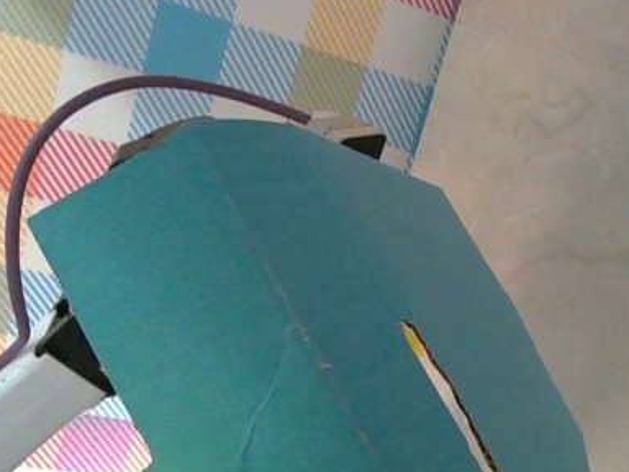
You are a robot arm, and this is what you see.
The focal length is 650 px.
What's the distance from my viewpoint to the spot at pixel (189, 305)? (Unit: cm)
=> 10.4
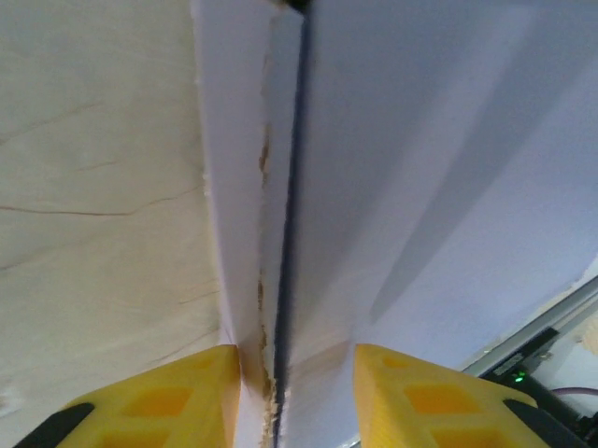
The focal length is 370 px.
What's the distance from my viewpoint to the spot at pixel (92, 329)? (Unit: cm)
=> 8.8
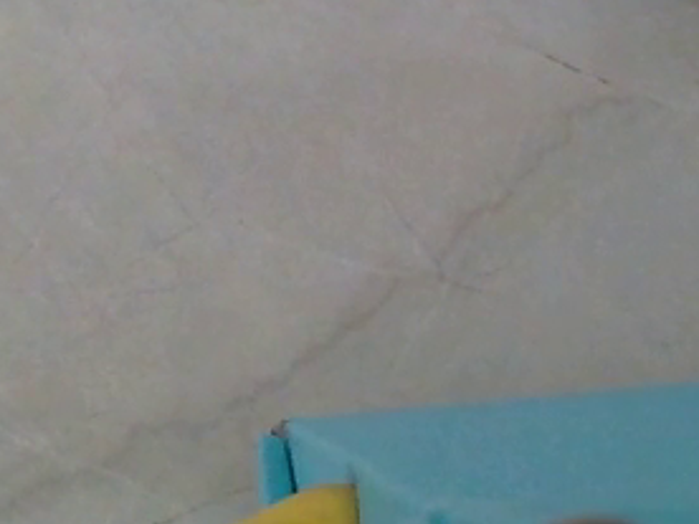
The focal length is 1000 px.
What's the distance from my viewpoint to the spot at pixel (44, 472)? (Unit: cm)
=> 18.7
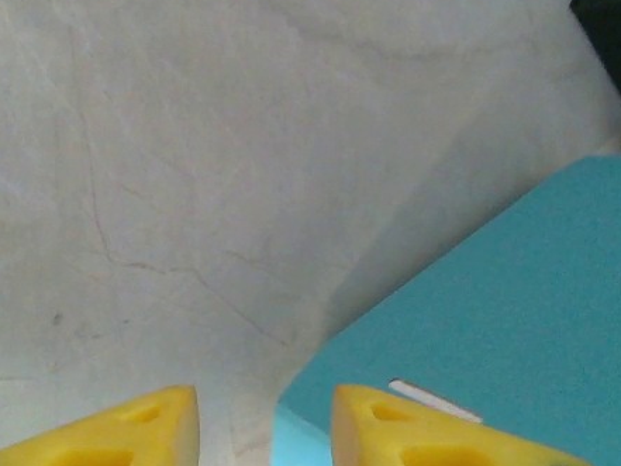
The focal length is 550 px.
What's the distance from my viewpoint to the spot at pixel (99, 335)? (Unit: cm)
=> 20.3
